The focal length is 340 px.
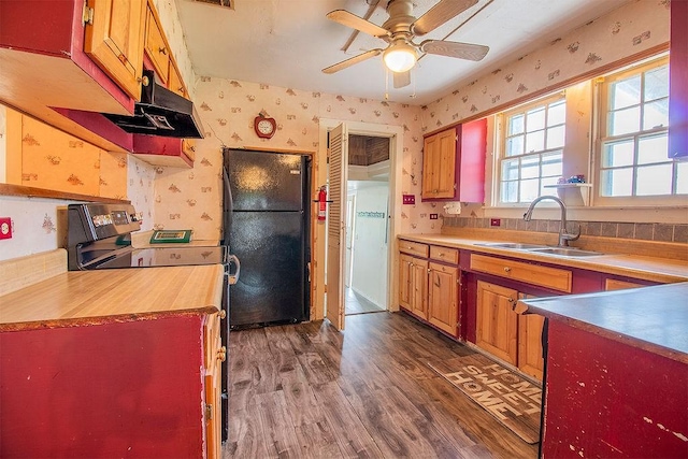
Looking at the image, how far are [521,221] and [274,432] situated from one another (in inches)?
99.6

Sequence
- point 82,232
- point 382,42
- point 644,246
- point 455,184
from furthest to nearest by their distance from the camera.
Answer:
point 455,184
point 382,42
point 644,246
point 82,232

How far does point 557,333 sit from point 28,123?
87.3 inches

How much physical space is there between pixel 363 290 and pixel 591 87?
3332 millimetres

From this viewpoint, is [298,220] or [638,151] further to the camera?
[298,220]

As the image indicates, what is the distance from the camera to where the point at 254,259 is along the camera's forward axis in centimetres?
326

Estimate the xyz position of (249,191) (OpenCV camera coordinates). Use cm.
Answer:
(-91, -36, 323)

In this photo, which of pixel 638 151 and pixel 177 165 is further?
pixel 177 165

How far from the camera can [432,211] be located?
3.97 m

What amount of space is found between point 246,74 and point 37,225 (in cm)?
238

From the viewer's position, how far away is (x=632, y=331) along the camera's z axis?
78 centimetres

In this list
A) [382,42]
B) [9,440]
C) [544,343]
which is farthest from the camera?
[382,42]

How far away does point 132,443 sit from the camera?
0.84 metres

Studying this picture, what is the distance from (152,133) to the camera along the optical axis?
1.93 m

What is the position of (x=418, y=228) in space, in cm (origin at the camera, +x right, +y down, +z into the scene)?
(87, -1, 392)

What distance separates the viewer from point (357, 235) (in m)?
5.04

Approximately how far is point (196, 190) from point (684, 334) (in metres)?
3.28

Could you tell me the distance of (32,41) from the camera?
0.75 meters

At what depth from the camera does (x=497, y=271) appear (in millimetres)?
2422

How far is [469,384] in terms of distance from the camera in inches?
86.6

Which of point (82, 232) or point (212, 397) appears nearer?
point (212, 397)

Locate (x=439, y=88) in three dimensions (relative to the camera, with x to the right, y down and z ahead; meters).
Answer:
(0.97, -1.44, 3.42)

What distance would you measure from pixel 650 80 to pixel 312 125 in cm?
267
